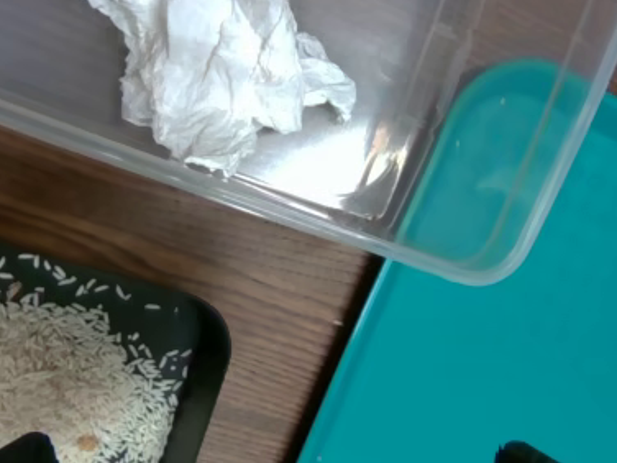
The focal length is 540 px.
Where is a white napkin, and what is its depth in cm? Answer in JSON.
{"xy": [227, 69], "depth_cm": 21.2}
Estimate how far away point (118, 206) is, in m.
0.252
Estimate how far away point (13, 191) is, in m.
0.241
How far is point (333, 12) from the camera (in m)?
0.253
